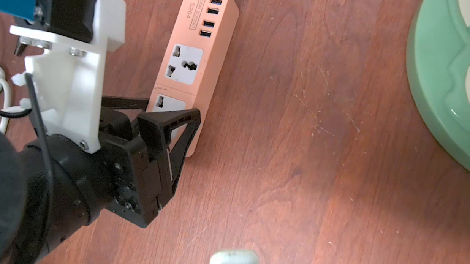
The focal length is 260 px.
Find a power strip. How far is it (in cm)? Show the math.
Pixel: (207, 18)
Edges: (163, 57), (218, 75)
Apparent size = √((218 − 163)² + (75 − 57)²) = 58 px
Physical size ≈ 5.5 cm
Distance = focal length × physical size / apparent size = 260 × 5.5 / 58 = 24.7 cm
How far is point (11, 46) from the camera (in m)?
0.38
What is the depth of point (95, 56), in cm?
15.4
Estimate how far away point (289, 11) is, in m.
0.26
